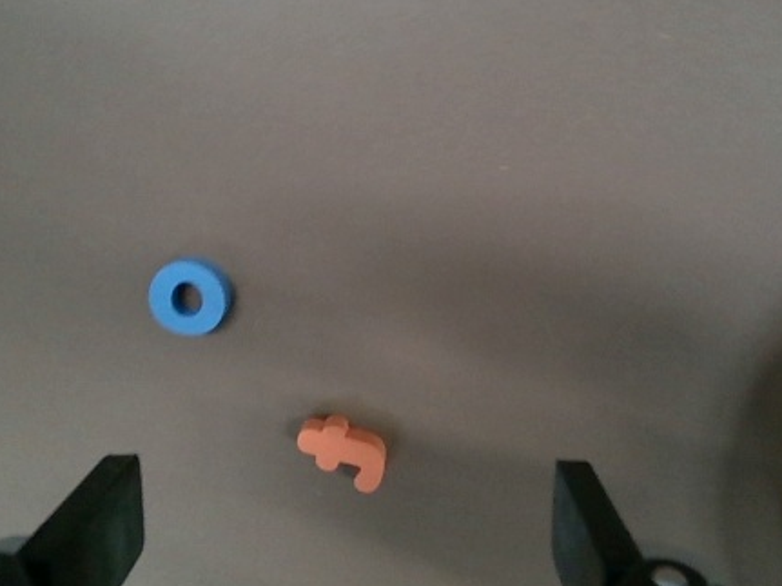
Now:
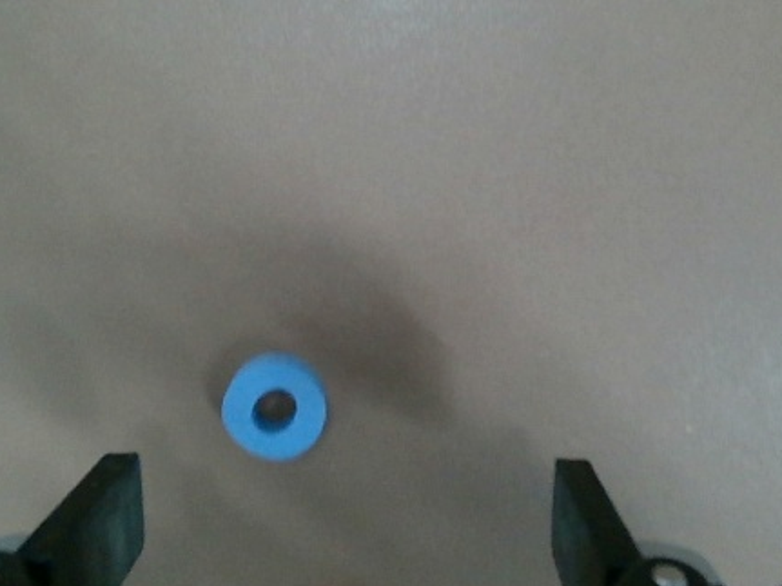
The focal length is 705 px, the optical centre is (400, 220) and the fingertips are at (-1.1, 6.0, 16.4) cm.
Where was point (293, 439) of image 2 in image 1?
[207, 317]
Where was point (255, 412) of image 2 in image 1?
[173, 301]
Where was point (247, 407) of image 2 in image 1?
[165, 304]
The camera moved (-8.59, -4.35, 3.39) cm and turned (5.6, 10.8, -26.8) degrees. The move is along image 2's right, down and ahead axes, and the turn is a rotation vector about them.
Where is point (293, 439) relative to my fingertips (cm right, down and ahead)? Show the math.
Match in image 1: (207, 317)
Lens distortion: small
With the camera's turn undone = (207, 317) rotated by (-5.6, -10.8, 26.8) degrees = (13, 257)
Shift in x = 13 − 293 = -280 px
Pixels from centre = 13 − 400 = -387 px
Depth = (focal length × move right − pixels from centre × move ahead) ÷ shift = (705 × (-8.59) − (-387) × 3.39) ÷ (-280) = (-6055.95 − (-1311.93)) ÷ (-280) = -4744.02 ÷ (-280) = 16.9 cm
Right of the camera = (x − centre x) × depth ÷ focal length = (293 − 400) × 16.9 ÷ 705 = -2.6 cm
Down from the camera = (y − centre y) × depth ÷ focal length = (439 − 220) × 16.9 ÷ 705 = 5.2 cm
From the fingertips = (right, down, depth) − fingertips = (-2.6, 5.2, 16.9) − (-1.1, 6.0, 16.4) = (-1.5, -0.8, 0.5) cm
Between the fingers? maybe
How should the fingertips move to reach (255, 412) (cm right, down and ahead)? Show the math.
Match in image 1: (173, 301)
Lens distortion: small
With the camera's turn undone = (173, 301) rotated by (-5.6, -10.8, 26.8) degrees = (-14, 224)
Shift in x = -14 − 255 = -269 px
Pixels from centre = -14 − 400 = -414 px
Depth = (focal length × move right − pixels from centre × move ahead) ÷ shift = (705 × (-8.59) − (-414) × 3.39) ÷ (-269) = (-6055.95 − (-1403.46)) ÷ (-269) = -4652.49 ÷ (-269) = 17.3 cm
Right of the camera = (x − centre x) × depth ÷ focal length = (255 − 400) × 17.3 ÷ 705 = -3.6 cm
Down from the camera = (y − centre y) × depth ÷ focal length = (412 − 220) × 17.3 ÷ 705 = 4.7 cm
From the fingertips = (right, down, depth) − fingertips = (-3.6, 4.7, 17.3) − (-1.1, 6.0, 16.4) = (-2.5, -1.3, 0.9) cm
Between the fingers? maybe
